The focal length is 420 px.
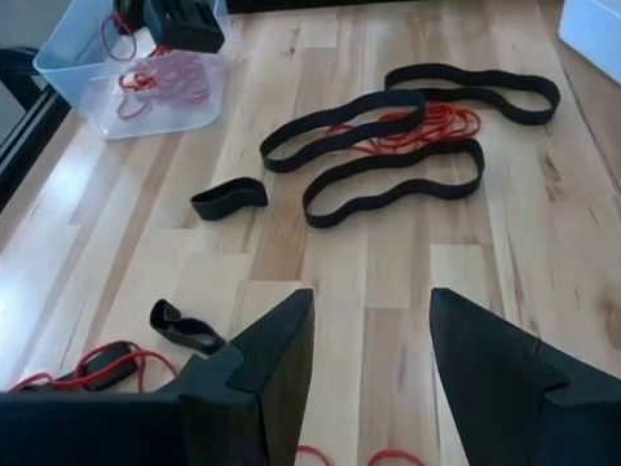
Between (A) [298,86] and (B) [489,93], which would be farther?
(A) [298,86]

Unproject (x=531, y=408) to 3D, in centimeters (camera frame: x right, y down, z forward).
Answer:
(3.3, 2.6, 5.9)

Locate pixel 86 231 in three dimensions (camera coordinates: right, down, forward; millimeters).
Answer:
(-181, -2, 350)

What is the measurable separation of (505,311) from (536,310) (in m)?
0.019

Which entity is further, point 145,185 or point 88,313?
point 145,185

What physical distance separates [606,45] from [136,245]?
428 mm

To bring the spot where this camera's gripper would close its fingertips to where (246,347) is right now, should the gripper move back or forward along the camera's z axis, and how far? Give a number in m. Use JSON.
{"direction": "back", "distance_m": 0.036}

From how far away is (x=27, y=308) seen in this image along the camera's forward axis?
1.029 feet

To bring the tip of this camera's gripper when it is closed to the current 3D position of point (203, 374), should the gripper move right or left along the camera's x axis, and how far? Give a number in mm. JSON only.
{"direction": "left", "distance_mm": 33}

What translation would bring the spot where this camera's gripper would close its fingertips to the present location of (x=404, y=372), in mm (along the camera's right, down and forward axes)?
(38, 62, 133)

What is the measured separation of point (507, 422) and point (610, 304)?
233mm

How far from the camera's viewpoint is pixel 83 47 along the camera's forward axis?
407 mm

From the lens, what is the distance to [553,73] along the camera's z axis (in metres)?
0.374

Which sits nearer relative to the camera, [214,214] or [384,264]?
[384,264]

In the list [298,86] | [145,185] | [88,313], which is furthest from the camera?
[298,86]

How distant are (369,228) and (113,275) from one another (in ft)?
0.632

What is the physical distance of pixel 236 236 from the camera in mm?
322

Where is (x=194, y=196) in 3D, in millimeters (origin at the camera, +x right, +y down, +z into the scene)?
(-88, -28, 327)

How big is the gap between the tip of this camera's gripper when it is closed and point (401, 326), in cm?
16.0

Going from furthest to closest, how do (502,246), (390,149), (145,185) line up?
1. (145,185)
2. (390,149)
3. (502,246)

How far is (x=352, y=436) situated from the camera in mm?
227

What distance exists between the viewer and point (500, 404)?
0.068 meters

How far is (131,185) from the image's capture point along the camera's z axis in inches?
14.65

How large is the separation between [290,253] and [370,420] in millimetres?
126

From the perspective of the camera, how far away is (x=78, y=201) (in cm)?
37.2

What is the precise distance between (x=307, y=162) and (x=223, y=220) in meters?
0.085

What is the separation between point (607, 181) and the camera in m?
0.294
